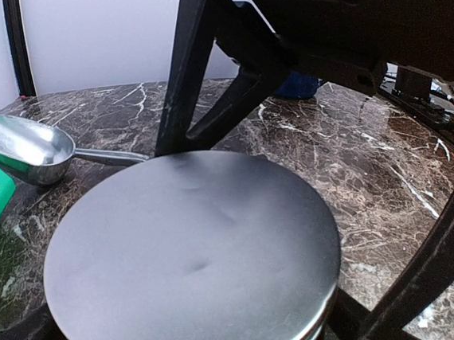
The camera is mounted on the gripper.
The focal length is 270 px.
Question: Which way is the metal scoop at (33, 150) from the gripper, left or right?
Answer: left

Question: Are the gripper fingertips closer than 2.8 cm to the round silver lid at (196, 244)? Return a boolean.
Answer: False

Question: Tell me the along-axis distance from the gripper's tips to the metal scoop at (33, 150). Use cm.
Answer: 12.7

